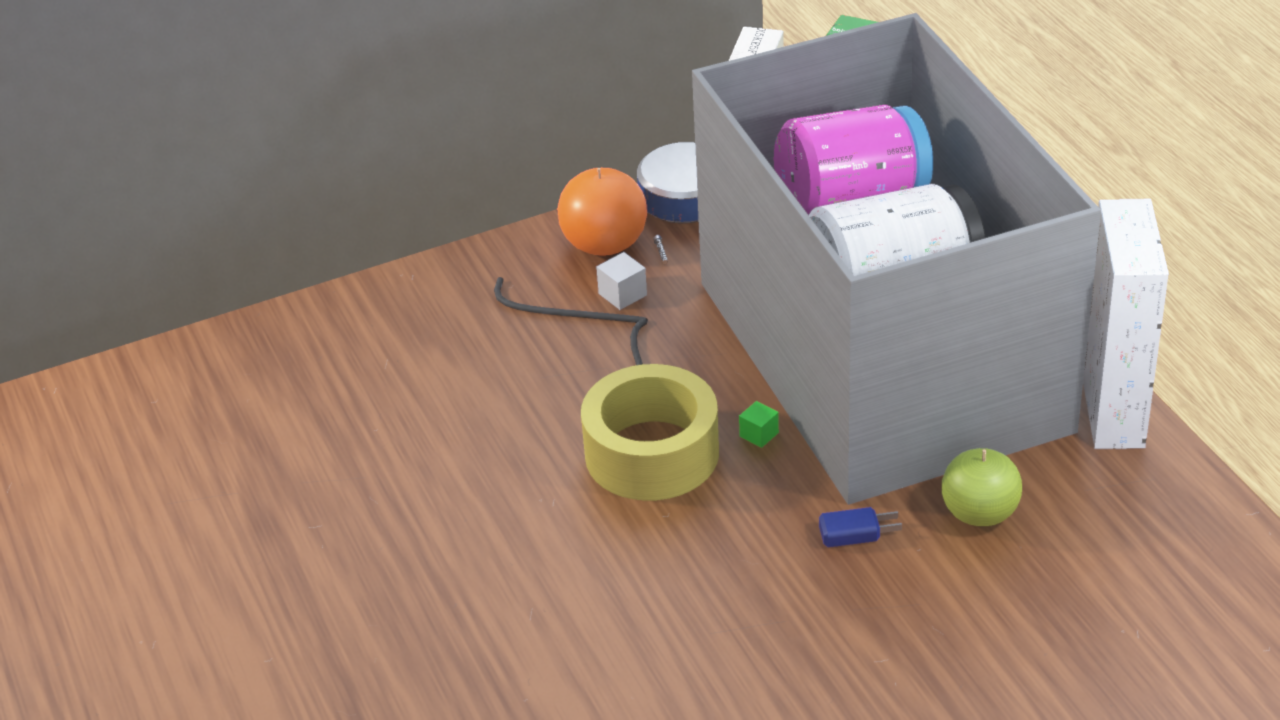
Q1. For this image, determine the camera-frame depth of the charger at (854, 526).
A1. Depth: 1.6 m.

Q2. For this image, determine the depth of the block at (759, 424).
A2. Depth: 1.7 m.

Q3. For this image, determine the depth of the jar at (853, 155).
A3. Depth: 1.7 m.

